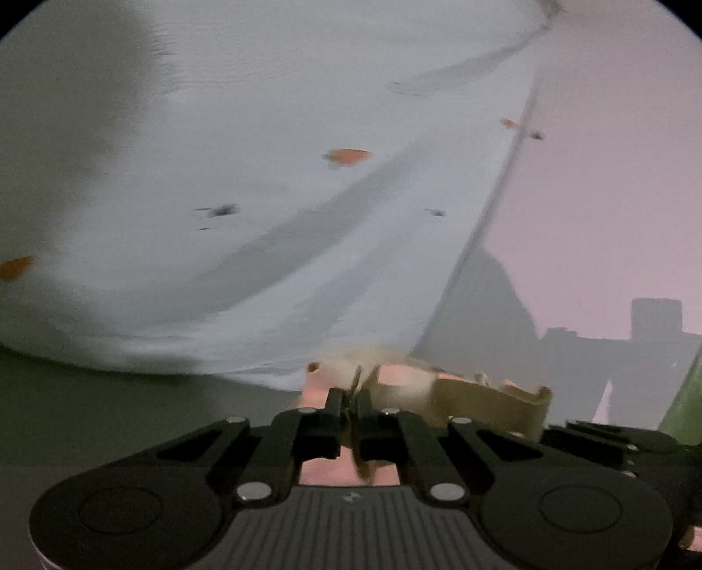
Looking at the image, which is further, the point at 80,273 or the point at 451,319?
the point at 451,319

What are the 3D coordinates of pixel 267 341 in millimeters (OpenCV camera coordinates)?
(-138, 48, 554)

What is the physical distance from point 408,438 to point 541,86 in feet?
3.413

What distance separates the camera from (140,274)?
0.360 m

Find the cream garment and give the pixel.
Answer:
(477, 400)

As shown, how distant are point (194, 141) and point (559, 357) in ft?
2.661

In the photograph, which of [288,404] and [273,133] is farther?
[288,404]

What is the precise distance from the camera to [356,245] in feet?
1.864

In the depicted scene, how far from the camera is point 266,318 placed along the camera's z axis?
0.527m

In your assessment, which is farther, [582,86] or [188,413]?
[582,86]

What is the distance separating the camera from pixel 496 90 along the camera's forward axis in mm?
580

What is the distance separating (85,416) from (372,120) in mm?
614

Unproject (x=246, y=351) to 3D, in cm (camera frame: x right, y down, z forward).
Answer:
(-17.1, 6.5, 53.7)

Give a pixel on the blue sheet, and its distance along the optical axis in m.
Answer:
(263, 197), 0.420 m

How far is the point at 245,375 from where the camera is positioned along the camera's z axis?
56.4 centimetres

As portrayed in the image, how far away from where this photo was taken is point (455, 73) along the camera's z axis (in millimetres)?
500

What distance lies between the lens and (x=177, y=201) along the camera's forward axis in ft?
1.144

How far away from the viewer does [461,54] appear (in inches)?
19.03

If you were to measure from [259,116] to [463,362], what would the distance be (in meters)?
0.720
